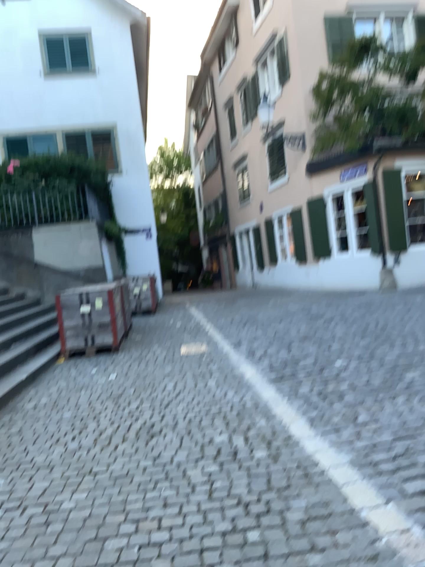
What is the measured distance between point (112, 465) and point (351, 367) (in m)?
2.51

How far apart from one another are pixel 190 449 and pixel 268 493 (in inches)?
32.0

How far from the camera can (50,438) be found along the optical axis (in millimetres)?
3650

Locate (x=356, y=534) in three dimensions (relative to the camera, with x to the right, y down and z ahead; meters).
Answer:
(0.64, 1.13, 2.11)

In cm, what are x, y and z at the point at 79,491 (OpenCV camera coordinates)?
(-76, 123, 275)

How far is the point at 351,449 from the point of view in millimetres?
2914

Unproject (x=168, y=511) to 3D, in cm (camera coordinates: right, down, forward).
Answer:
(-22, 120, 244)

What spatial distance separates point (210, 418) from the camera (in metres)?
3.78

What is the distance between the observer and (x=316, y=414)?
3566 mm

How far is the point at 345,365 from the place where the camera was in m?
4.68

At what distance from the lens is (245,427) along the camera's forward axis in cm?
351

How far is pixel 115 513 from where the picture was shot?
8.11ft

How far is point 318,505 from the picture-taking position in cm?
237

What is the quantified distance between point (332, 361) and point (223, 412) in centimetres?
154

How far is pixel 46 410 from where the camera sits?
4406 mm

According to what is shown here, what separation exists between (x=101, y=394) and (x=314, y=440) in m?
2.36
